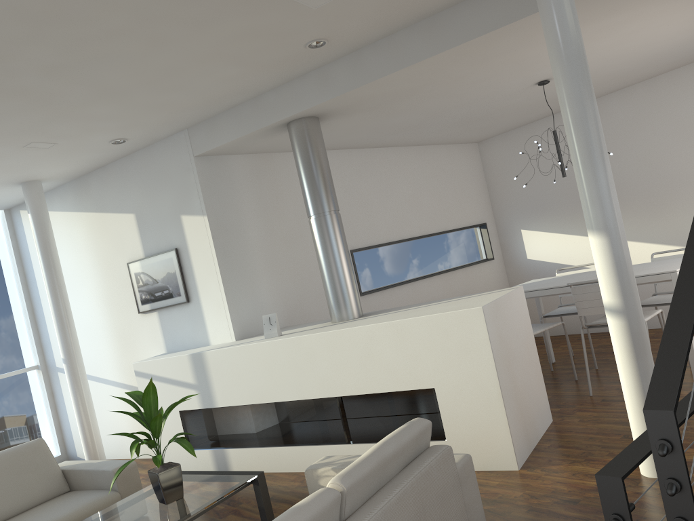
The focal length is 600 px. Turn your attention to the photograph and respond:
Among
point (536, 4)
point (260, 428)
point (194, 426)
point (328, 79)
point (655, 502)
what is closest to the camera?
point (655, 502)

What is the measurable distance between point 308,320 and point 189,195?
52.0 inches

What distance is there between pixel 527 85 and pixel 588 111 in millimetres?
2021

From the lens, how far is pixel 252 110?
3968mm

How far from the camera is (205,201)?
4315 millimetres

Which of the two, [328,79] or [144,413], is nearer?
[144,413]

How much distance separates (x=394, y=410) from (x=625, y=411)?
138cm

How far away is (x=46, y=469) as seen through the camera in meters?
3.66

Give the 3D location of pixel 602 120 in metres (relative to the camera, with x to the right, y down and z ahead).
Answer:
(2.37, -1.45, 5.58)

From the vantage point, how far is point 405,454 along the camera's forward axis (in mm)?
2126

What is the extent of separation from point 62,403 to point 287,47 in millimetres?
4053

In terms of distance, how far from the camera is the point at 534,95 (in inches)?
190

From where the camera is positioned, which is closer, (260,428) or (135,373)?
(260,428)

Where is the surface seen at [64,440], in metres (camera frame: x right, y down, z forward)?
(-2.64, 1.53, 5.61)

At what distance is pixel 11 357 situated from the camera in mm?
5415

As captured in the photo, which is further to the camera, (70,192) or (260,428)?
(70,192)

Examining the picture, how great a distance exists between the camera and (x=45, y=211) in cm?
480

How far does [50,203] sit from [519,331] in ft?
13.5

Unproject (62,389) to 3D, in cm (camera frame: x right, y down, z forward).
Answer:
(-261, 103, 551)

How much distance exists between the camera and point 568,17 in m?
2.56

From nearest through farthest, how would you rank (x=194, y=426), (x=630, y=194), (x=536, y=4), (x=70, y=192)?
(x=536, y=4)
(x=194, y=426)
(x=70, y=192)
(x=630, y=194)

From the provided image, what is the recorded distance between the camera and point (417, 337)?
10.5 feet

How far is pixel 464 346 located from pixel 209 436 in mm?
2038
